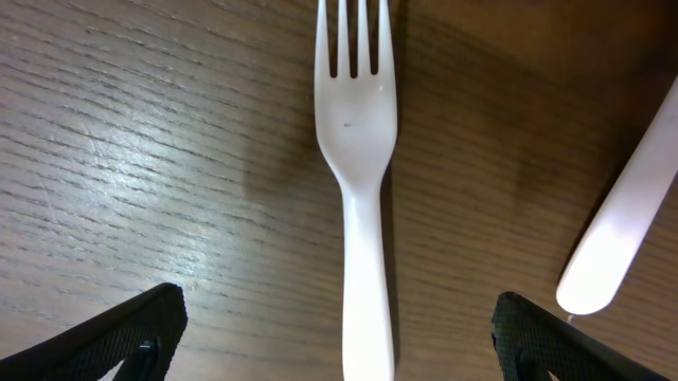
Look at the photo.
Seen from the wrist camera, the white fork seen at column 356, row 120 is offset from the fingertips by 6 millimetres right.
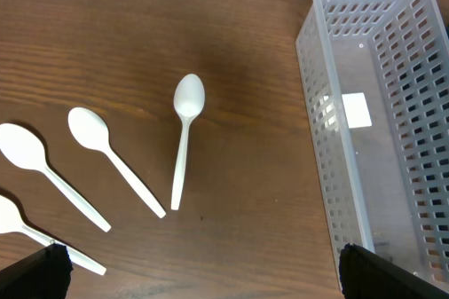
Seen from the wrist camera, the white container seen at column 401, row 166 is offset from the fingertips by 237 millimetres right.
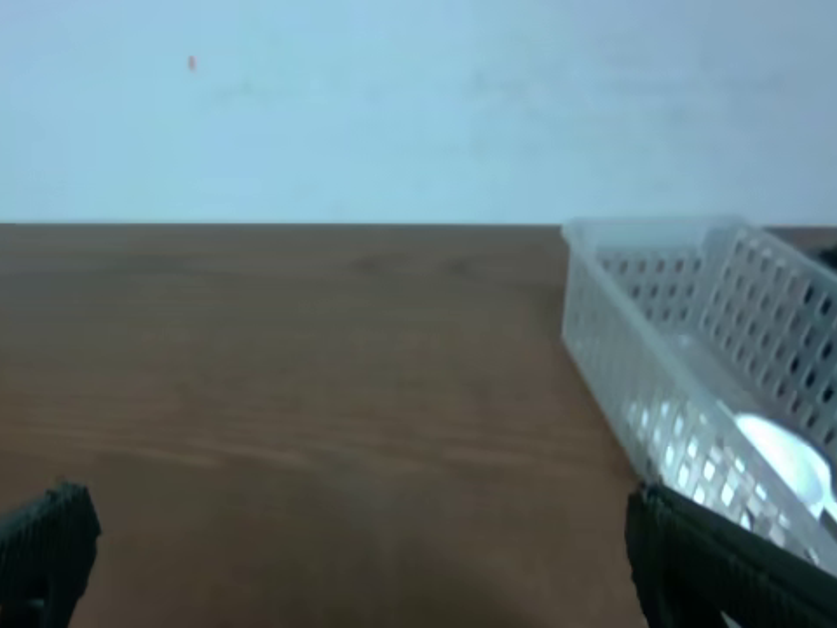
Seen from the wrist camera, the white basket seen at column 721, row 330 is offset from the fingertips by 258 millimetres right.
